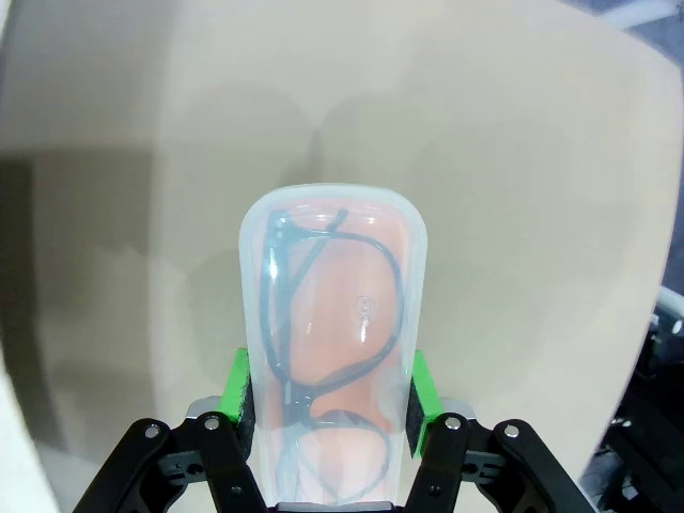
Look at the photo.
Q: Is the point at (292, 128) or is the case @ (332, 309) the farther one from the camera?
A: the point at (292, 128)
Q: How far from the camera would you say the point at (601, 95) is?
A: ~17.4 centimetres
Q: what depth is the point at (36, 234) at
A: ~18.1 centimetres
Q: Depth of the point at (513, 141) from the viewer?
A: ~18.1 centimetres
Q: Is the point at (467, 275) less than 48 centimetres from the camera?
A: yes
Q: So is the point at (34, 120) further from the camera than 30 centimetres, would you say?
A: no
